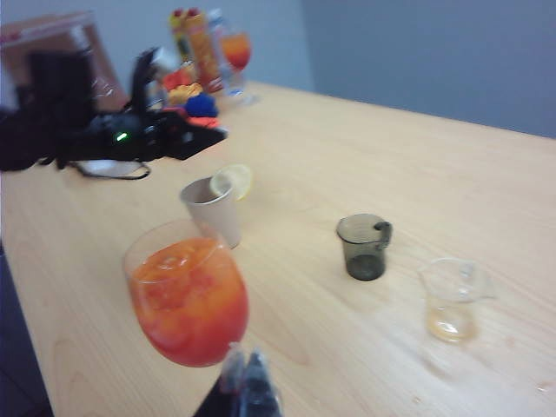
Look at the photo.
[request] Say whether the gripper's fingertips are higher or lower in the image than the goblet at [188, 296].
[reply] Lower
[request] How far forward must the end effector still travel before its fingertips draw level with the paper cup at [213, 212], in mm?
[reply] 376 millimeters
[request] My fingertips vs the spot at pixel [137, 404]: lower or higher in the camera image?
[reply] Higher
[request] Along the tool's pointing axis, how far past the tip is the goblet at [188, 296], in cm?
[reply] 11.4 centimeters
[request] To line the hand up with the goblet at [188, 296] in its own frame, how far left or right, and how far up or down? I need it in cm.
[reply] 5.1 centimeters left / 9.1 centimeters down
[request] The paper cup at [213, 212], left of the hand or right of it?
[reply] Left
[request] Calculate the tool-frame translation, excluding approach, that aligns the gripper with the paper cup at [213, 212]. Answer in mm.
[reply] 91 millimeters left / 196 millimeters down
